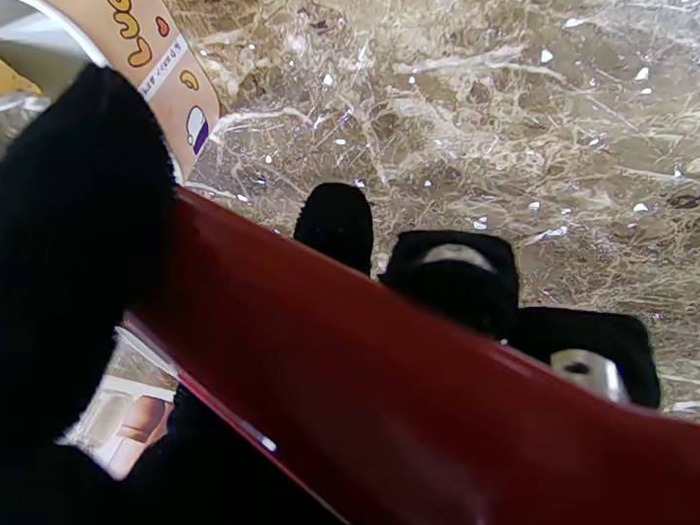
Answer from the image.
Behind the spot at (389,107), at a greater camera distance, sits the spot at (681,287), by 3.8cm.
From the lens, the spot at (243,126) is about 26.5cm away.
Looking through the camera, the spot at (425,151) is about 24.6cm away.
